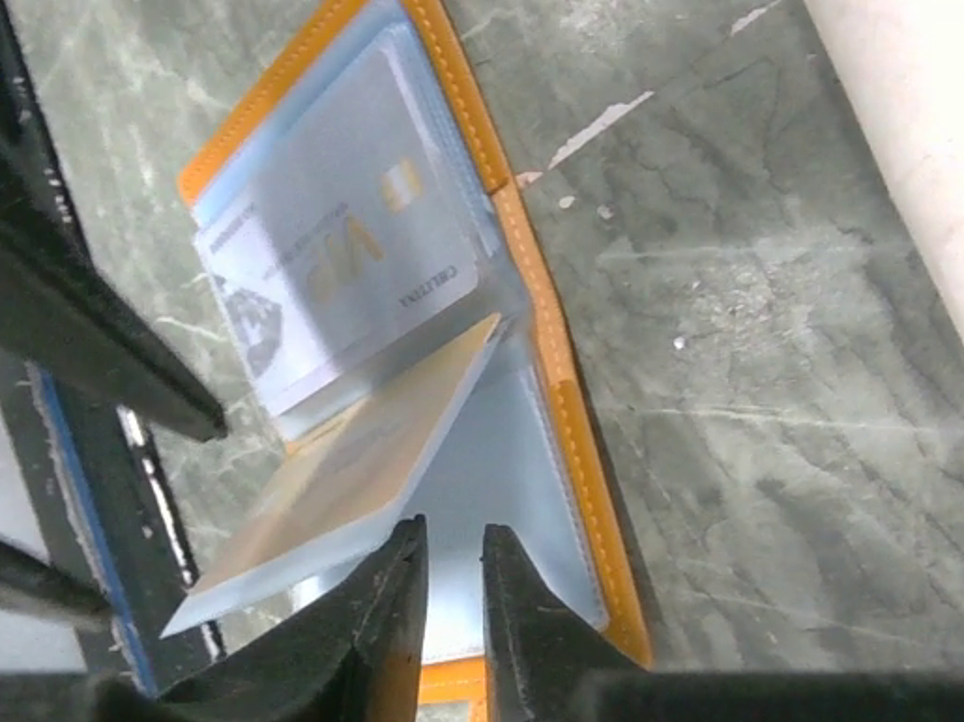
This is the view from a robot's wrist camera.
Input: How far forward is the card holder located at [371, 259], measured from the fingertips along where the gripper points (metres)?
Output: 0.067 metres
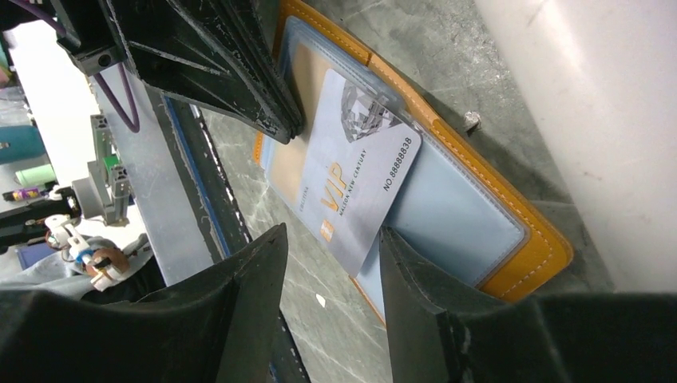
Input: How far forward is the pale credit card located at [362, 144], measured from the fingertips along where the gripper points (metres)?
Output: 0.023 metres
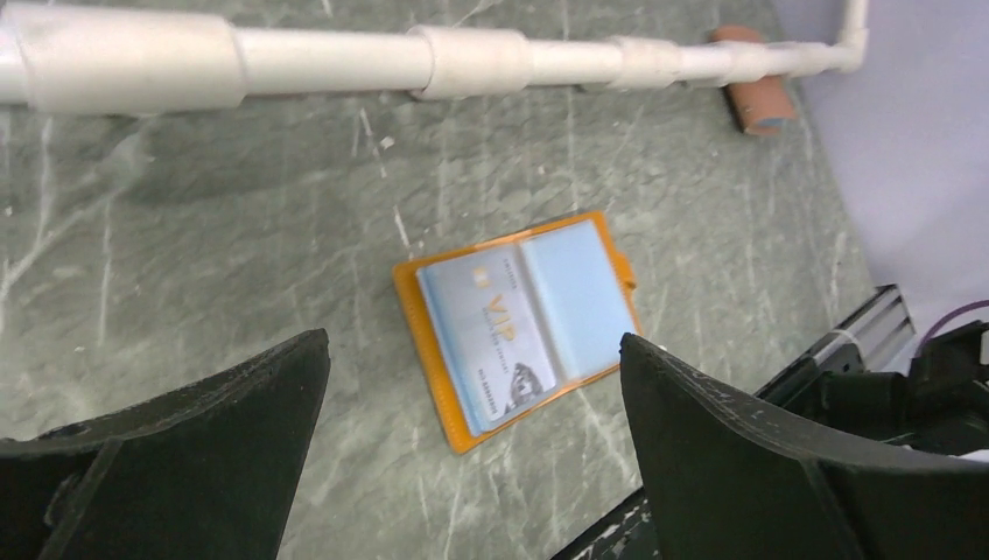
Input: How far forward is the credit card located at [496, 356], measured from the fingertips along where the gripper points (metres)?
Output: 0.064 metres
